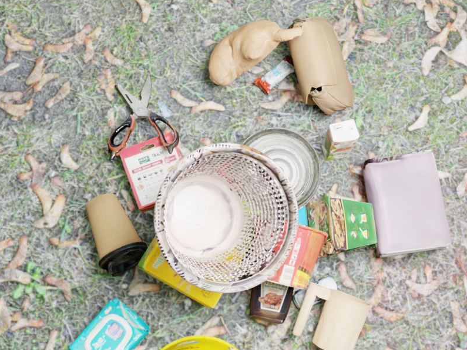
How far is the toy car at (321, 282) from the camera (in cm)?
105.7
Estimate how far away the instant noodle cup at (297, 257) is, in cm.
98.1
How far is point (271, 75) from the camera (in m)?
1.156
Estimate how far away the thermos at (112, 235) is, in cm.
102.5
